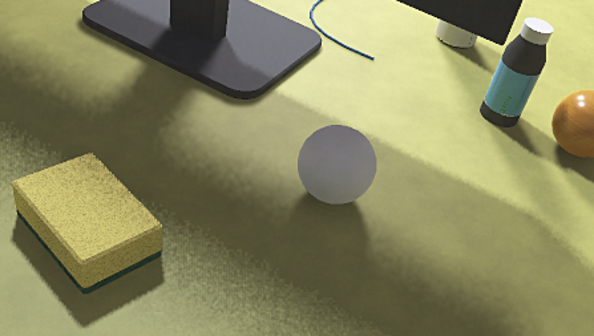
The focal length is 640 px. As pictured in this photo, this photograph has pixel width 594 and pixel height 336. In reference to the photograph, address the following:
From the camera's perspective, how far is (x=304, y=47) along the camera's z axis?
0.72 meters

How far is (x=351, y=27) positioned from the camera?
79.7 cm

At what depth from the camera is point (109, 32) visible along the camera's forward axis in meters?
0.68

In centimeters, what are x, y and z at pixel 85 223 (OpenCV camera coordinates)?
(-14.2, 3.8, 45.1)

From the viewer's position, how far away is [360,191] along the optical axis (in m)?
0.53

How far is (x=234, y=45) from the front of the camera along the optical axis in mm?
699

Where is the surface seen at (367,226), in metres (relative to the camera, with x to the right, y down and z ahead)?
(0.060, 0.049, 0.539)

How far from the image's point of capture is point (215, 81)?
64.4 cm

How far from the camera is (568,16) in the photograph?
37.04 inches

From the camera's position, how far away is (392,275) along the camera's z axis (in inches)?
19.75

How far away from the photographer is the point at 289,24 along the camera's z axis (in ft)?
2.48
